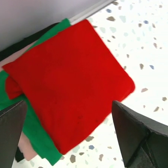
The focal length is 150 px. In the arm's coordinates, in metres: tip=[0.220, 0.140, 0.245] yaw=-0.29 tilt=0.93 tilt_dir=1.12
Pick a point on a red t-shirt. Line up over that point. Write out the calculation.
Red t-shirt: at (70, 84)
Going straight down, the gripper lands at: (57, 97)
Offset right in the picture ≈ 0.028 m
Offset up in the picture ≈ 0.025 m
Picture right, in the arm's axes = (cos(yaw), sin(yaw)) = (cos(-0.29), sin(-0.29)) = (0.958, -0.286)
Picture up, in the arm's axes = (-sin(yaw), cos(yaw)) = (0.286, 0.958)
Move = offset right × picture right + offset up × picture up = 0.028 × (0.958, -0.286) + 0.025 × (0.286, 0.958) = (0.034, 0.016) m
Target = tip + move = (0.220, 0.140) + (0.034, 0.016) = (0.254, 0.156) m
Distance to move = √(0.034² + 0.016²) = 0.038 m
Lined up to begin with (within 0.02 m)? 0.038 ≥ 0.02, so no
